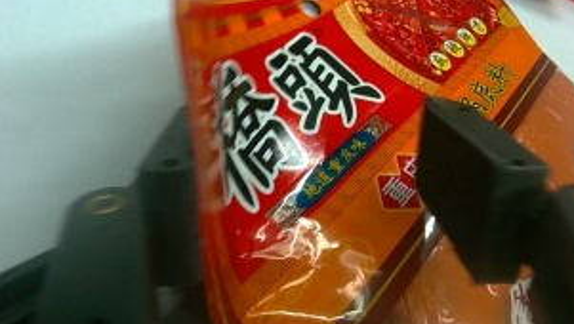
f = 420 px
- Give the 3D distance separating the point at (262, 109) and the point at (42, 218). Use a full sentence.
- A string stretched from the point at (262, 109) to the point at (42, 218) would measure 5.4 cm.
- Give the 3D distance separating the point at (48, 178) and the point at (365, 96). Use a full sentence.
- A string stretched from the point at (48, 178) to the point at (365, 96) would measure 8.7 cm.
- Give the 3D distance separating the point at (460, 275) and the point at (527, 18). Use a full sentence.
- A string stretched from the point at (460, 275) to the point at (527, 18) would measure 16.5 cm.
